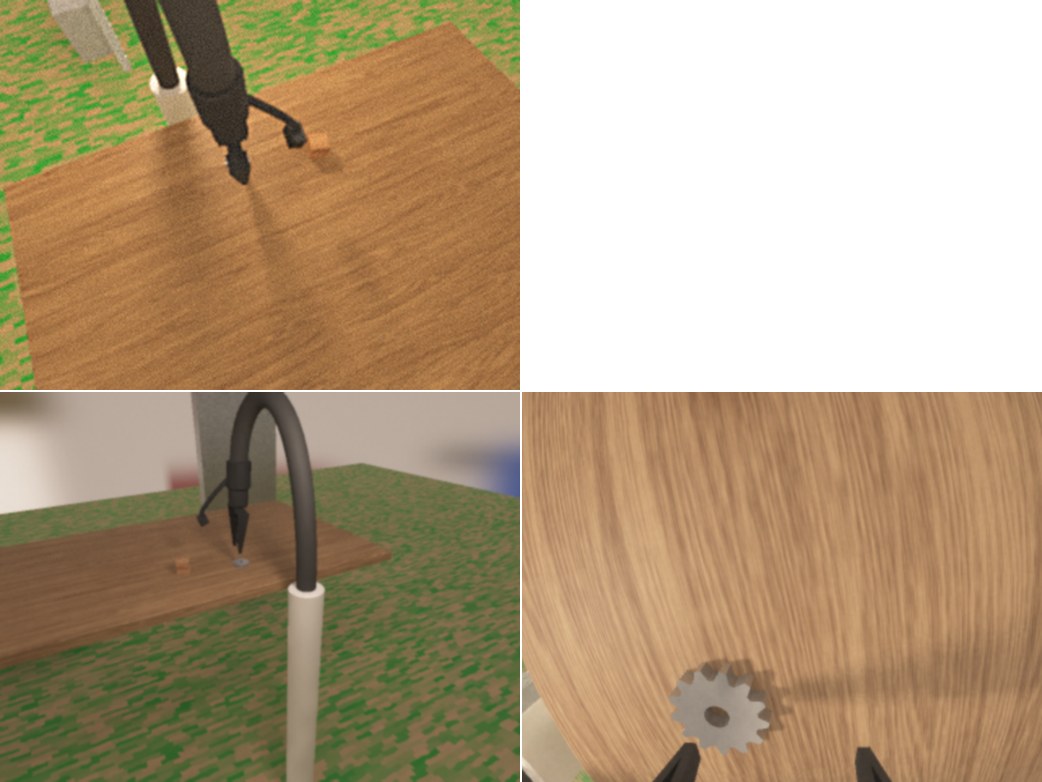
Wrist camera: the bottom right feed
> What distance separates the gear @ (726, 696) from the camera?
About 13.1 cm.
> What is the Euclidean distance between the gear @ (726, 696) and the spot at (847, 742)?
About 7.0 cm.
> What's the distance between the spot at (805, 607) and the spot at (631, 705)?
About 11.7 cm.
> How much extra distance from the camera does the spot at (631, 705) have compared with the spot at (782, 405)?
About 4.1 cm.
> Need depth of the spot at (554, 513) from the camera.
About 12.9 cm.
